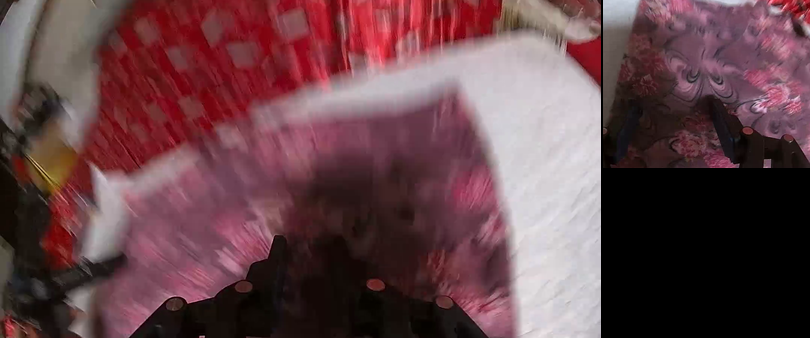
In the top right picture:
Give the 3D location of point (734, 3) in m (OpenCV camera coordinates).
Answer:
(0.051, -0.129, 0.216)

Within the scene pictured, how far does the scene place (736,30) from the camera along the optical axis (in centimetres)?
16.0

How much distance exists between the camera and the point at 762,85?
147mm

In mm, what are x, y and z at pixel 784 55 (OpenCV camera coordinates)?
(105, -34, 175)

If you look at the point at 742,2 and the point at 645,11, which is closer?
the point at 645,11

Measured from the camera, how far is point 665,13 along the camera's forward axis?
140 mm

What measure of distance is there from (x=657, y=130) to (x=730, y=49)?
105 mm

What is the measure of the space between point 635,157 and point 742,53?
14.0 centimetres

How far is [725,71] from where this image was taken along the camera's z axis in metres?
0.142

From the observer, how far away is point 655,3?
13.8 cm

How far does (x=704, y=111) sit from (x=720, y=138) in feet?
0.103

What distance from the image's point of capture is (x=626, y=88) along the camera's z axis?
0.110 metres

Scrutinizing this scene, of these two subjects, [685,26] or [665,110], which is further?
[685,26]

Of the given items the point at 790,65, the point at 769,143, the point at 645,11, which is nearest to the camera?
the point at 769,143

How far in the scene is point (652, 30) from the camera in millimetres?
131

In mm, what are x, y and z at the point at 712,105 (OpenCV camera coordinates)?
(5, 16, 115)

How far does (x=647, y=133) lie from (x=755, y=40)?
0.150 metres

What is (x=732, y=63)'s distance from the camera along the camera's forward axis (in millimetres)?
147

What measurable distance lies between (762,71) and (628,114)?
5.28 inches

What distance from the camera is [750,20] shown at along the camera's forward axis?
173mm

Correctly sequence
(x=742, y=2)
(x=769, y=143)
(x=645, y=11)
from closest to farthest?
(x=769, y=143)
(x=645, y=11)
(x=742, y=2)

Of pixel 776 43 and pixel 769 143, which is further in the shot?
pixel 776 43
